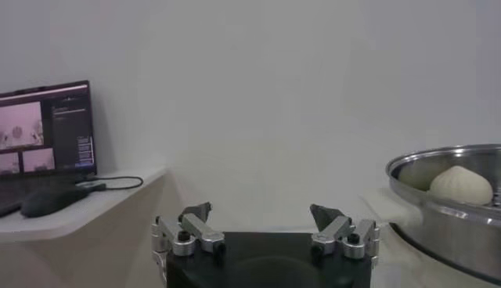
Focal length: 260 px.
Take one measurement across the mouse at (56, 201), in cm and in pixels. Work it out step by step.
True size ≈ 3.9 cm
Edges: (54, 188), (58, 209)
Size in the image = sqrt((58 - 54)^2 + (209 - 188)^2) = 21 px
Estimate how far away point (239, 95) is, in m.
0.646
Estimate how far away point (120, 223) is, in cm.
75.1
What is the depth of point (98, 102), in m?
0.701
